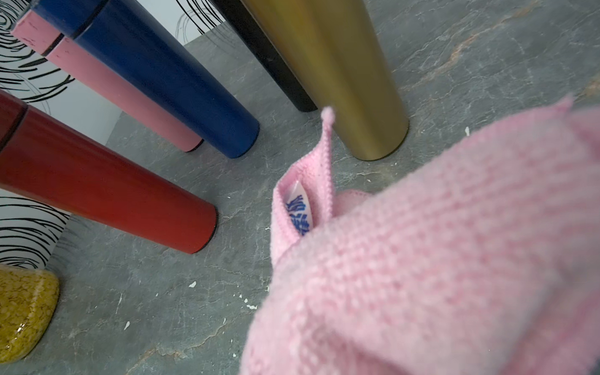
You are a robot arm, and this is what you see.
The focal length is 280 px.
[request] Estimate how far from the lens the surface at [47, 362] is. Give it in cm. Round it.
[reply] Along the camera's viewing axis, the surface at [47, 362] is 45 centimetres out.
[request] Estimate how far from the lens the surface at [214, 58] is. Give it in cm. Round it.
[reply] Along the camera's viewing axis, the surface at [214, 58] is 58 centimetres out.
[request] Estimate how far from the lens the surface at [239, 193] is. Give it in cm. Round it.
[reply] Along the camera's viewing axis, the surface at [239, 193] is 36 centimetres out.
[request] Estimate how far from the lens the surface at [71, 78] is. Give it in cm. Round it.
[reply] Along the camera's viewing axis, the surface at [71, 78] is 75 centimetres out.
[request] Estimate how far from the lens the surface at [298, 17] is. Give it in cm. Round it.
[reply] Along the camera's viewing axis, the surface at [298, 17] is 16 centimetres out.
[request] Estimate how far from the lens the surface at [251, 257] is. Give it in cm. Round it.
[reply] Along the camera's viewing axis, the surface at [251, 257] is 30 centimetres out.
